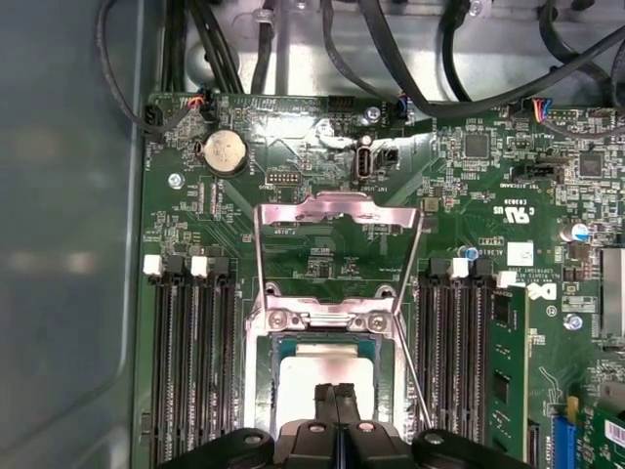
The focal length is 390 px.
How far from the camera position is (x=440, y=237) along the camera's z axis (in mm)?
189

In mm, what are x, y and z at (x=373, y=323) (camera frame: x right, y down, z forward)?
(29, 40, 182)

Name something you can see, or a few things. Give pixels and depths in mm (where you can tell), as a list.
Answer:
- green motherboard (292, 156): 189 mm
- hinged load plate (336, 210)

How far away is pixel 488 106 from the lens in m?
0.18

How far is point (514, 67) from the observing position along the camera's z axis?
207 mm

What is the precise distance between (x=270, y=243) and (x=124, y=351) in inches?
3.26

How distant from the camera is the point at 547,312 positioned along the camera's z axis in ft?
0.62

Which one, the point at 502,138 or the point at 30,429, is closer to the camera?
the point at 30,429

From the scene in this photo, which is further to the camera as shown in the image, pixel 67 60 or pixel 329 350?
pixel 329 350

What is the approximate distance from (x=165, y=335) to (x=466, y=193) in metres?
0.16

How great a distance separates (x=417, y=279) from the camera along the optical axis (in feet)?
0.61

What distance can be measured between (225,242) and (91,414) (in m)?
0.09

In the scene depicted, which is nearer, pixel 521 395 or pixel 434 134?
pixel 521 395

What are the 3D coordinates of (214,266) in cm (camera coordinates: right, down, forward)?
(-4.4, 1.2, 17.4)

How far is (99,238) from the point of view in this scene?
0.15 metres

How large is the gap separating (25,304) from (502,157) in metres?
0.21

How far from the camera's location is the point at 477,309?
184 mm

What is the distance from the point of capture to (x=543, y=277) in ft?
0.62
